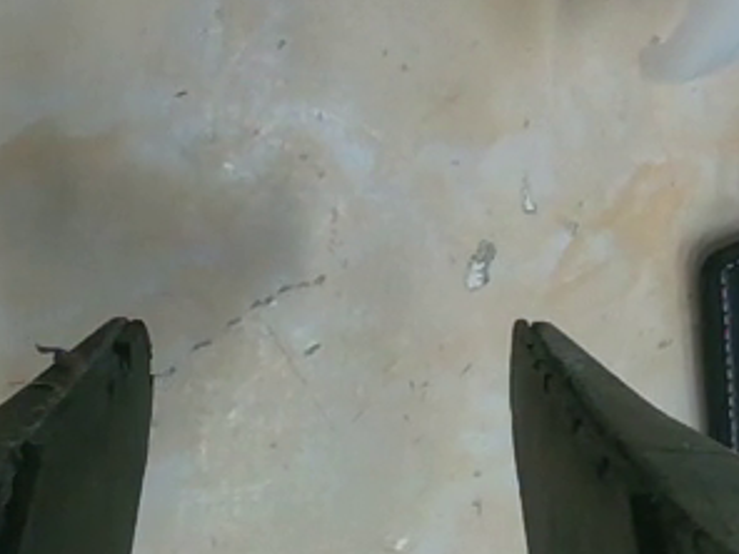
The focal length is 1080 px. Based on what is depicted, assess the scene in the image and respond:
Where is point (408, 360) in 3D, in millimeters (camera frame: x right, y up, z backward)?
(7, -15, -194)

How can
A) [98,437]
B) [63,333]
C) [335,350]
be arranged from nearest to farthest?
[98,437] < [63,333] < [335,350]

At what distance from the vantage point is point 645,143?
0.209m

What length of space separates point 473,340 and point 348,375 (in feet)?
0.084

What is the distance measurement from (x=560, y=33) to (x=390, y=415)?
0.075 metres

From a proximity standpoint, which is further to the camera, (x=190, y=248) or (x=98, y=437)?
(x=190, y=248)

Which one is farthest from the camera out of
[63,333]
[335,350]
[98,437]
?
[335,350]

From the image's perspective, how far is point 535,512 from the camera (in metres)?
0.136

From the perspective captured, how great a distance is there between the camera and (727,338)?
219 mm

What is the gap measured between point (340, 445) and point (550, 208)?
0.058 metres

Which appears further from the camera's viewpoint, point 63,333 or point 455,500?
point 455,500

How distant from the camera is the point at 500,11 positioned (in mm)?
188

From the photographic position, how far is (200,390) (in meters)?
0.177

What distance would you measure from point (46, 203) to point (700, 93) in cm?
12.8

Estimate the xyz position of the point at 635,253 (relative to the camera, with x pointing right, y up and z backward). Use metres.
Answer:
(0.052, 0.005, -0.214)

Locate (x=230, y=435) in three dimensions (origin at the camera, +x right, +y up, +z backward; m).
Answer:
(-0.023, -0.026, -0.181)

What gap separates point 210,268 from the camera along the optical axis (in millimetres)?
173

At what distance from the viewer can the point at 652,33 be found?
20.4 cm

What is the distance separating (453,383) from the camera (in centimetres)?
20.0

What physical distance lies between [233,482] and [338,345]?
29 mm

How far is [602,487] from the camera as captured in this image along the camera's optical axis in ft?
0.330

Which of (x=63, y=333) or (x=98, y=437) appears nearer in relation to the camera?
(x=98, y=437)
